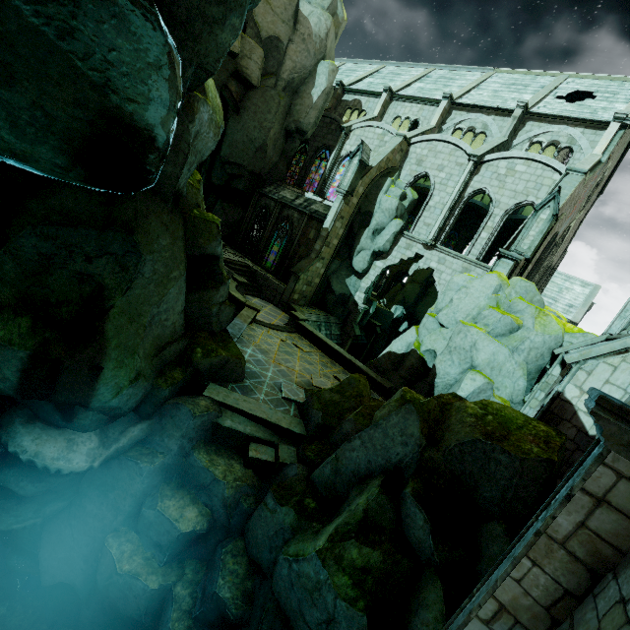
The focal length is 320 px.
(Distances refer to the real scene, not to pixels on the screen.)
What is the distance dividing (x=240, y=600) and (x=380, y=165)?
24.9 m

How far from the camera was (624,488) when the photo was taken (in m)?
3.06

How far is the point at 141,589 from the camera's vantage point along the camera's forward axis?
7.44m

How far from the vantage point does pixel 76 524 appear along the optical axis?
28.4 ft

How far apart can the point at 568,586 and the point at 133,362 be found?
28.8ft

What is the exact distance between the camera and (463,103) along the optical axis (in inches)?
1013

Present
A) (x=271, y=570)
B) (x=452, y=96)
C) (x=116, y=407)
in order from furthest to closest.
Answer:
1. (x=452, y=96)
2. (x=116, y=407)
3. (x=271, y=570)

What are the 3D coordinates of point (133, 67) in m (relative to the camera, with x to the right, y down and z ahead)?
(-2.84, -3.88, 4.93)

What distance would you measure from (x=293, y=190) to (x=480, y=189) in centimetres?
1455

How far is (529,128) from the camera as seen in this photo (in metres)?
23.0

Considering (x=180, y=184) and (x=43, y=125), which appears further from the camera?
(x=180, y=184)

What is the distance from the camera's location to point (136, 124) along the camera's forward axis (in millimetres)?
5211

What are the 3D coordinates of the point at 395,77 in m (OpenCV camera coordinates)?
(8.26, -24.48, 32.44)

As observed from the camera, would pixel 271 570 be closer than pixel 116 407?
Yes

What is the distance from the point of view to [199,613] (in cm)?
721

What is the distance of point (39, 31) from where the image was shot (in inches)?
163

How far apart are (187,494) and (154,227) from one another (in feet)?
23.7

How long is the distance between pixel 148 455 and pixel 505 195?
2387 centimetres

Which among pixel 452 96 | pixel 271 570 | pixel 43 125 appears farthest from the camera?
pixel 452 96

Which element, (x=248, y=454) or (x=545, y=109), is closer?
(x=248, y=454)

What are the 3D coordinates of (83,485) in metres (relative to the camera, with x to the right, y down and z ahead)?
(-6.42, 4.73, 8.73)

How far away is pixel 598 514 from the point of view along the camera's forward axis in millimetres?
3154

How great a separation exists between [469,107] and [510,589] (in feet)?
103
